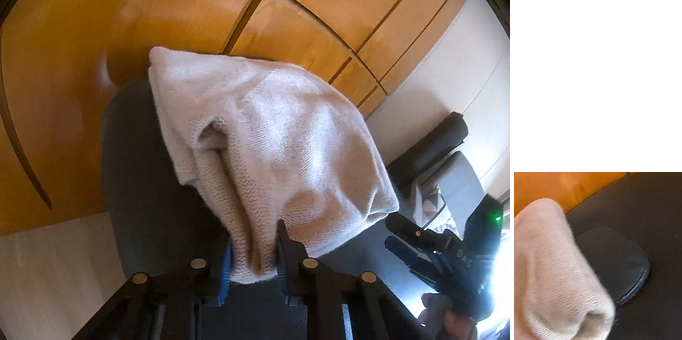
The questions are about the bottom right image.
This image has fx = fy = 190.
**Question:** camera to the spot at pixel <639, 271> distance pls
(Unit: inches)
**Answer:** 8.1 in

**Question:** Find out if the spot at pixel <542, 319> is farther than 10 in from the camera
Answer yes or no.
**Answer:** No

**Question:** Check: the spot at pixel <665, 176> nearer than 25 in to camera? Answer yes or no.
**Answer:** Yes

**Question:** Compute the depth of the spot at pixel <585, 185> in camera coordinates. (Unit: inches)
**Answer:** 18.8 in

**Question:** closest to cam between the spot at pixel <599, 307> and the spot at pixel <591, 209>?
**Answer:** The spot at pixel <599, 307>

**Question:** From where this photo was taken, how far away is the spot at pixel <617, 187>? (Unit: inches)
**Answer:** 15.7 in

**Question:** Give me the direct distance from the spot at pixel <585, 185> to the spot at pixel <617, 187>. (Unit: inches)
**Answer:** 4.5 in

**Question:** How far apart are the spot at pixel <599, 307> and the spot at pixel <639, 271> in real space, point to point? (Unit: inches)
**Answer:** 2.7 in

